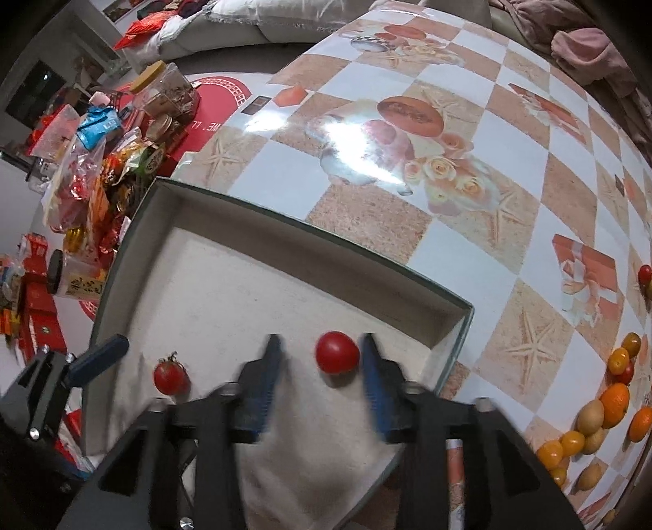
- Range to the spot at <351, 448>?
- About 11.6 cm from the camera.
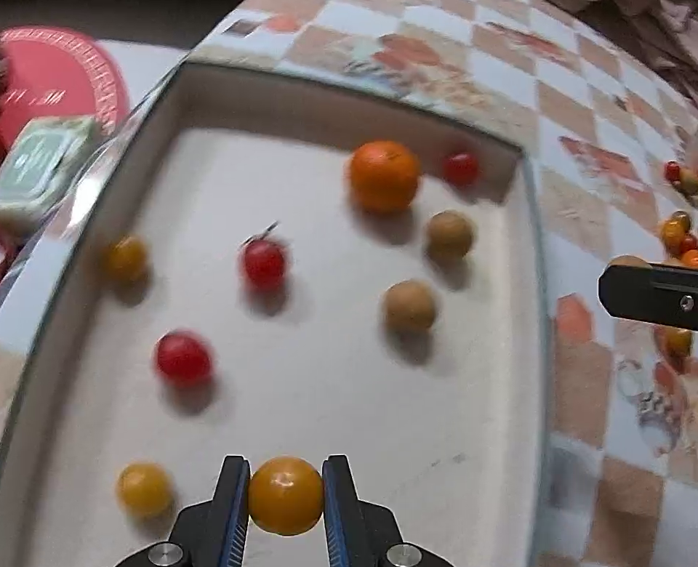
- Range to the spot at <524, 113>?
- About 33.1 cm from the camera.
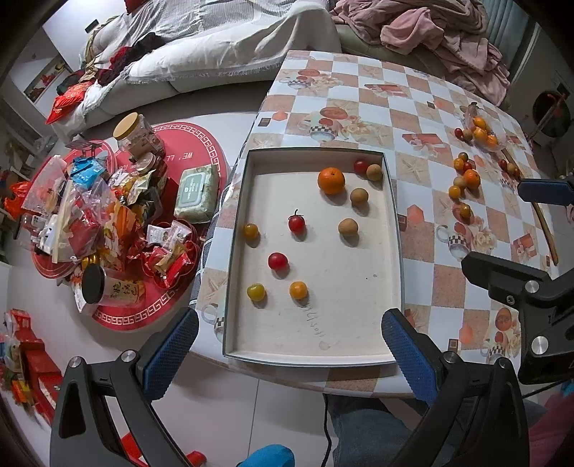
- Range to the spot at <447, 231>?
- About 28.2 cm from the camera.
